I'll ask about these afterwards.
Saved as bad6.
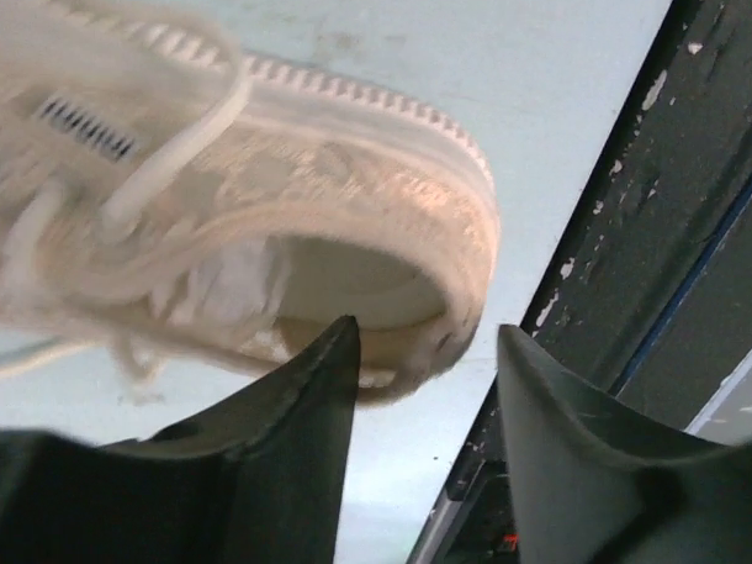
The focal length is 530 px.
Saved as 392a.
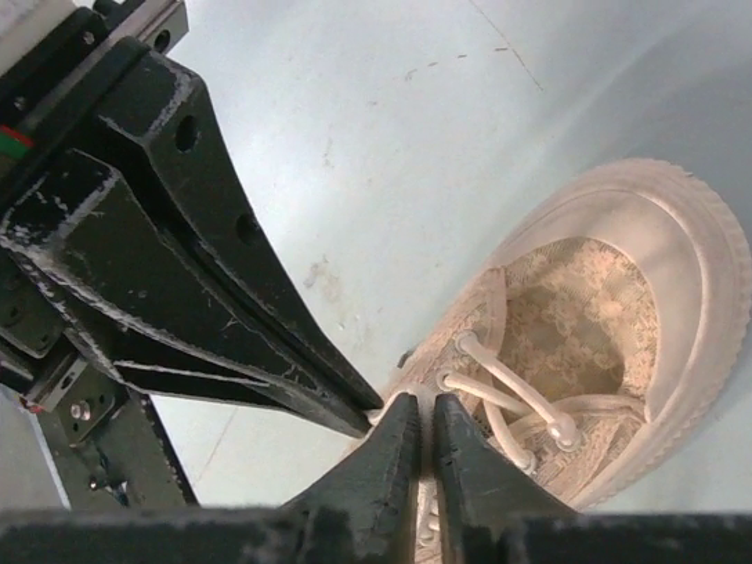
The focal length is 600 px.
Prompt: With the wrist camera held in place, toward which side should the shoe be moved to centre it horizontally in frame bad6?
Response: right

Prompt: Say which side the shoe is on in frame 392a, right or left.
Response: right

